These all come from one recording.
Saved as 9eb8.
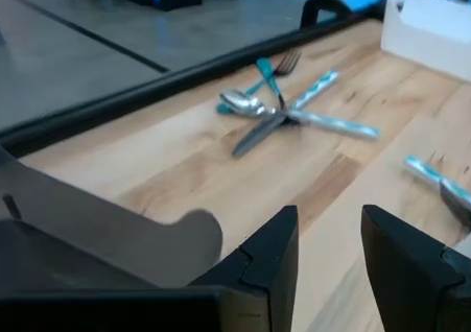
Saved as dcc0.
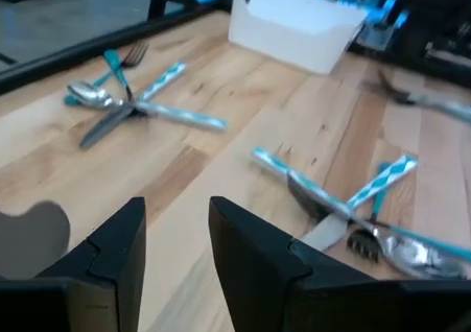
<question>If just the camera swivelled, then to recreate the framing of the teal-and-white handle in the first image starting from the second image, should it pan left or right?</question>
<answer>left</answer>
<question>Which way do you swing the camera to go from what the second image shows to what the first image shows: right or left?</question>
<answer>left</answer>
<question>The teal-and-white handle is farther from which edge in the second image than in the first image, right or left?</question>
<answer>right</answer>
